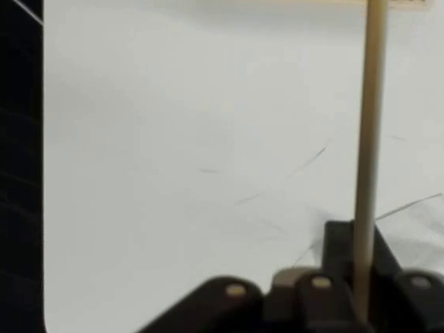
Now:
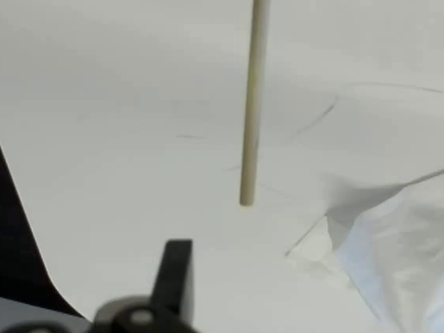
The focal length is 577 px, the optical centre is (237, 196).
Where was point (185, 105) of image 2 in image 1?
[213, 144]
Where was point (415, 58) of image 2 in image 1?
[386, 112]
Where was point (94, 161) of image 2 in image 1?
[125, 193]
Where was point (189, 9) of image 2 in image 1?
[231, 67]
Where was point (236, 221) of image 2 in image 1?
[235, 255]
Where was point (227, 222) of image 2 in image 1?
[227, 256]
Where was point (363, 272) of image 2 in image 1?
hidden
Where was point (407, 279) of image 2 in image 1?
hidden
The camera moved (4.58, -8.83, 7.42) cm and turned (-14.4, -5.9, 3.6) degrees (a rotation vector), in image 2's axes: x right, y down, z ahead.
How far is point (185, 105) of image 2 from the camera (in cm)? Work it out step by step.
Same point in image 1: (213, 144)
Lens distortion: small
Corrected for the turn = (213, 144) rotated by (14.4, 5.9, -3.6) degrees = (265, -9)
Shift in y = -9 - 105 = -114 px
Pixels from centre = -9 - 196 = -205 px
Depth = (focal length × move down - pixels from centre × move ahead) / shift = (577 × (-8.83) - (-205) × 7.42) / (-114) = (-5094.91 - (-1521.1)) / (-114) = -3573.81 / (-114) = 31.3 cm
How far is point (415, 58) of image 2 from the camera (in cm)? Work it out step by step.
Same point in image 1: (386, 112)
Lens distortion: small
Corrected for the turn = (386, 112) rotated by (14.4, 5.9, -3.6) degrees = (455, -64)
Shift in y = -64 - 58 = -122 px
Pixels from centre = -64 - 196 = -260 px
Depth = (focal length × move down - pixels from centre × move ahead) / shift = (577 × (-8.83) - (-260) × 7.42) / (-122) = (-5094.91 - (-1929.2)) / (-122) = -3165.71 / (-122) = 25.9 cm
